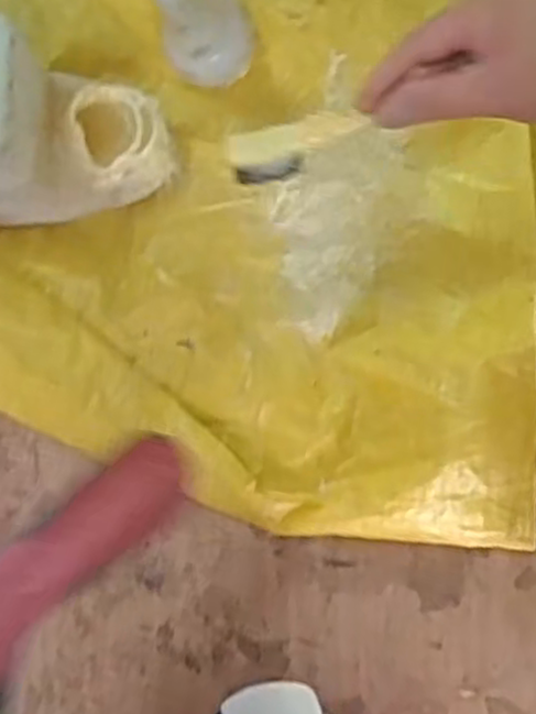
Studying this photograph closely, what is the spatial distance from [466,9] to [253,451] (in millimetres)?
327

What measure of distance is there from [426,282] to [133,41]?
0.301m

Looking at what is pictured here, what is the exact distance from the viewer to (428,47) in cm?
39.5

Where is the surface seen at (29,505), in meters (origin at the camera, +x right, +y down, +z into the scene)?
(-0.174, 0.108, 0.597)

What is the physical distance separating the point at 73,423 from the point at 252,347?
140 millimetres

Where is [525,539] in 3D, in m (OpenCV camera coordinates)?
(0.178, 0.126, 0.576)

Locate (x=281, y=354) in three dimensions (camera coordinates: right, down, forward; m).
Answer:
(0.009, -0.002, 0.597)

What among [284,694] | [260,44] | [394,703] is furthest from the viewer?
[260,44]

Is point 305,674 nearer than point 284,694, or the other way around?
point 284,694

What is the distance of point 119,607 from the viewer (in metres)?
0.587

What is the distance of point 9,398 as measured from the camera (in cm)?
58.9

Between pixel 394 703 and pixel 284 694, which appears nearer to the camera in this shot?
pixel 284 694

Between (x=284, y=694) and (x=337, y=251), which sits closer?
(x=284, y=694)

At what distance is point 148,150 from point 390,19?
0.688ft

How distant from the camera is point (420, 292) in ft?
1.966

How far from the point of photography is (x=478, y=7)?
37.5 cm

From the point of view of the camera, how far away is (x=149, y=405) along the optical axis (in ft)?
1.938

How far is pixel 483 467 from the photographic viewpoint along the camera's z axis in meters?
0.550

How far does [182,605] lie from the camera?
0.586 meters

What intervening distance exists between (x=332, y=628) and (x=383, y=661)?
0.132 feet

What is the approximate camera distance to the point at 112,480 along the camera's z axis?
467 millimetres

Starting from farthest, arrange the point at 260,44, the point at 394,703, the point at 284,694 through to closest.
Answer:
the point at 260,44, the point at 394,703, the point at 284,694

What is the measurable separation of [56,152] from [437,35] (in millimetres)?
296
